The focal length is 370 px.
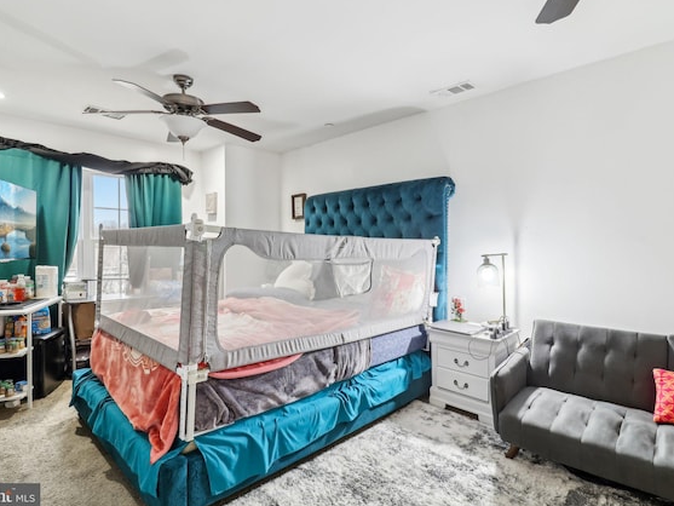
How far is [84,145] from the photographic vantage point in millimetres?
3914

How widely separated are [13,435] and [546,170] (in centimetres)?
406

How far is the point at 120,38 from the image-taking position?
2206 mm

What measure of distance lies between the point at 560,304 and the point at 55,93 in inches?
164

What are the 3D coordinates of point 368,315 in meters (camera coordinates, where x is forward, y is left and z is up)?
(2.56, -0.22, -0.43)

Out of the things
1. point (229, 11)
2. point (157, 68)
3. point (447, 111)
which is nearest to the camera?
point (229, 11)

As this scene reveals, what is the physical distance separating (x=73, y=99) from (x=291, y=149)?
2245 mm

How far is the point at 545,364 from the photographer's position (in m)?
2.44

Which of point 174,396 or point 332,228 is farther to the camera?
point 332,228

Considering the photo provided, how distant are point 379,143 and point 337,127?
1.55ft

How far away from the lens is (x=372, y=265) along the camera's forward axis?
257 cm

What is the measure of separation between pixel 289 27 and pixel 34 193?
2938 mm

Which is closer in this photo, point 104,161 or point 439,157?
point 439,157

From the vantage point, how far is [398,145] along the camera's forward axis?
361 cm

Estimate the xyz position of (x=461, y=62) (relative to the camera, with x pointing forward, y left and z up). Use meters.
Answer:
(2.51, -0.84, 1.29)

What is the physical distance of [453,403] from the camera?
278 centimetres

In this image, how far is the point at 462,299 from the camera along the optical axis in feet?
10.5

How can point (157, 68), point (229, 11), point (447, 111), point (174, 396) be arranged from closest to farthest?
1. point (174, 396)
2. point (229, 11)
3. point (157, 68)
4. point (447, 111)

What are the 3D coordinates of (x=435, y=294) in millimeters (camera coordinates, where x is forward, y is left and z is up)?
(3157, -836, -354)

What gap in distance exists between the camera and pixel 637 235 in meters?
2.34

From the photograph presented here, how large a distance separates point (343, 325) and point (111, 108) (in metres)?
2.75

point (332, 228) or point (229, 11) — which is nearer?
point (229, 11)

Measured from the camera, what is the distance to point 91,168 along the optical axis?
4000 mm
